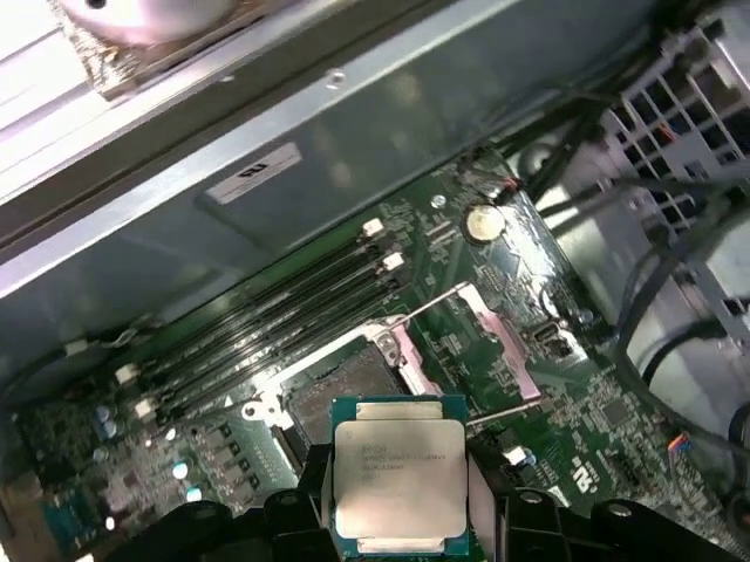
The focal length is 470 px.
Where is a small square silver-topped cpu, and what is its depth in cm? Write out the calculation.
Pixel: (400, 468)
Endpoints: (400, 419), (400, 539)
Apparent span = 539 - 419 = 120 px
True span ≈ 3.8 cm
Distance from the camera = focal length * true span / apparent span = 470 * 3.8 / 120 = 14.9 cm
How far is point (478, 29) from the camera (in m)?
0.115
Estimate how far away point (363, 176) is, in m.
0.210
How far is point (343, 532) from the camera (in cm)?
15.1
